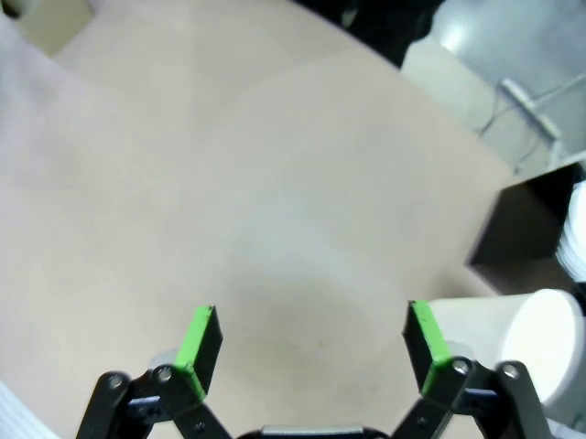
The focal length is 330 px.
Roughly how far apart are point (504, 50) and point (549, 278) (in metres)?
2.020

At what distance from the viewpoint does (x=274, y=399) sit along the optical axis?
30.6cm

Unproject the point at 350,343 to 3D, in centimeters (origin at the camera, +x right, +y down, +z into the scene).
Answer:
(5.8, 11.8, 32.1)

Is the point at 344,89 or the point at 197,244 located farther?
the point at 344,89

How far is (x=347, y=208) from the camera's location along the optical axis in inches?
13.25

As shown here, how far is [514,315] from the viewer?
0.181 metres

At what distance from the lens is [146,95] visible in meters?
0.325

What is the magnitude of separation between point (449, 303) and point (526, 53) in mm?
2219

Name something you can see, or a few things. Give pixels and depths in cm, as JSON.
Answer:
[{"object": "cup", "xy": [541, 341], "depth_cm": 18.0}]

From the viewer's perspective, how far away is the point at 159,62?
1.087ft

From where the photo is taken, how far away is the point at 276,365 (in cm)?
31.1

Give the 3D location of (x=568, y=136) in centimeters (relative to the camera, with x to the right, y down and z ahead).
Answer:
(173.7, -57.8, 152.3)

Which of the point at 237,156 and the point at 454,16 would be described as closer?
the point at 237,156

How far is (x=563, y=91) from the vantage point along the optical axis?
61.94 inches

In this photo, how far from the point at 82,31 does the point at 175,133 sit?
0.748 ft

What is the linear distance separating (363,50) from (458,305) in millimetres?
310

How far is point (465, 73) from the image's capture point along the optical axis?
1.479m
